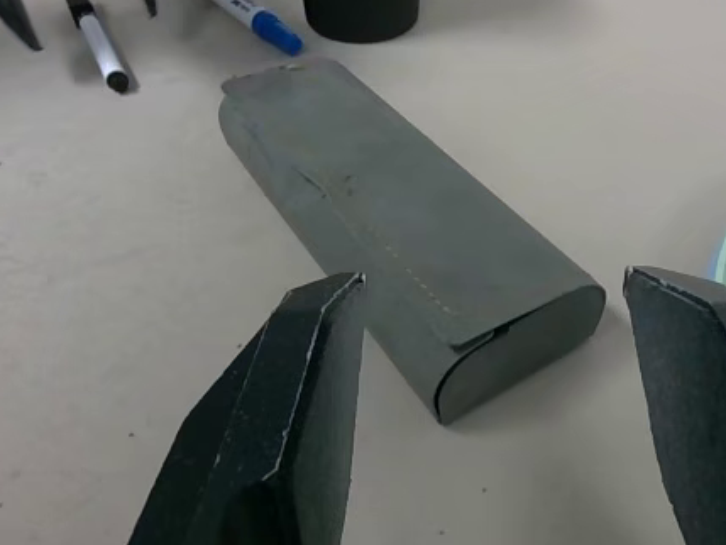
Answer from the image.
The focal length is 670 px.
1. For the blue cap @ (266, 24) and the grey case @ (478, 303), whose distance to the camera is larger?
blue cap
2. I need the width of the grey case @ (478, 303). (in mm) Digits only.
53
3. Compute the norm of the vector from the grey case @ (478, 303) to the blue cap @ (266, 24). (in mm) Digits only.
204
